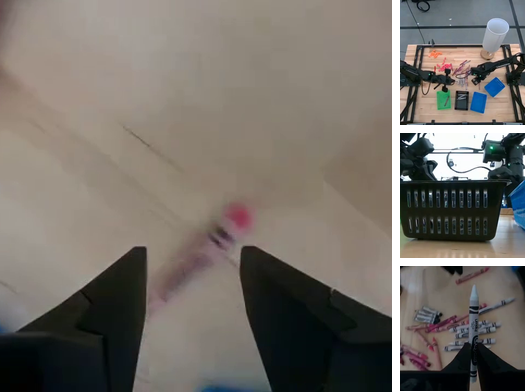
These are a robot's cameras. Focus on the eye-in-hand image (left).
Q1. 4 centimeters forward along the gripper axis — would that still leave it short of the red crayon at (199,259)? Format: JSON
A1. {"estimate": false}

